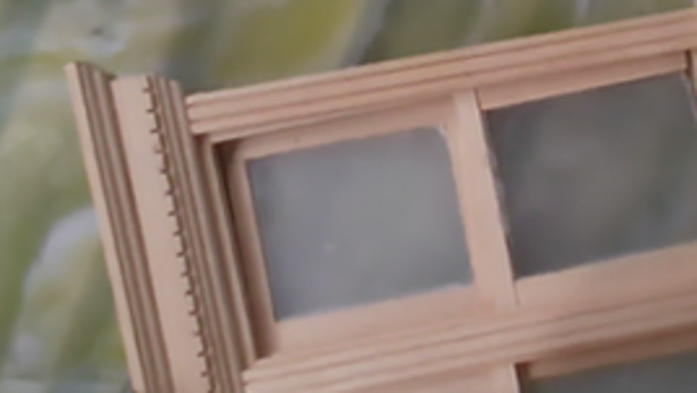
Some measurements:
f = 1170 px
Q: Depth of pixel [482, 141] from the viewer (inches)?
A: Estimated at 10.5 in.
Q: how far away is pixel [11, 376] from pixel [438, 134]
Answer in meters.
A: About 0.117 m apart.
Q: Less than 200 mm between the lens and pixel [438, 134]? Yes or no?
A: no
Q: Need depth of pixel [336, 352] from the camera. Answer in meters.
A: It's 0.271 m away.
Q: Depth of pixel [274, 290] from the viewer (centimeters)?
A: Its depth is about 28.0 cm.
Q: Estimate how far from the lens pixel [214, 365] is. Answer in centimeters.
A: About 26.9 cm.
